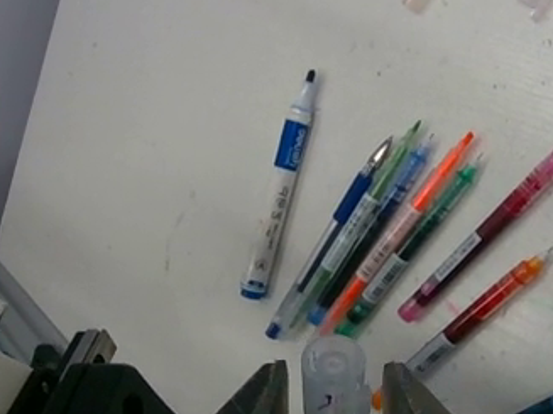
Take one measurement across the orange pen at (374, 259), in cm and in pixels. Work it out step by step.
True size ≈ 13.4 cm
Edges: (320, 329), (474, 134)
Apparent size = √((474 - 320)² + (329 - 134)²) = 248 px
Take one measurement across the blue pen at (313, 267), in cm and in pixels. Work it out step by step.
True size ≈ 13.5 cm
Edges: (273, 338), (388, 137)
Apparent size = √((388 - 273)² + (338 - 137)²) = 232 px
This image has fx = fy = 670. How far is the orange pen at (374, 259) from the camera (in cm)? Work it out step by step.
Distance from the camera = focal length · true size / apparent size = 670 · 13.4 / 248 = 36.2 cm
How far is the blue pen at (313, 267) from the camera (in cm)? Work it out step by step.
Distance from the camera = focal length · true size / apparent size = 670 · 13.5 / 232 = 39.0 cm
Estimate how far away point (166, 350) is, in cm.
46.6
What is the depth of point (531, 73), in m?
0.303
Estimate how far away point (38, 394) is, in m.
0.173
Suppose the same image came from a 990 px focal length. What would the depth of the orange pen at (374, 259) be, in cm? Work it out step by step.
Distance from the camera = focal length · true size / apparent size = 990 · 13.4 / 248 = 53.5 cm
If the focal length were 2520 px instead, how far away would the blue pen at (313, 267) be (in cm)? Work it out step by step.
Distance from the camera = focal length · true size / apparent size = 2520 · 13.5 / 232 = 146.6 cm
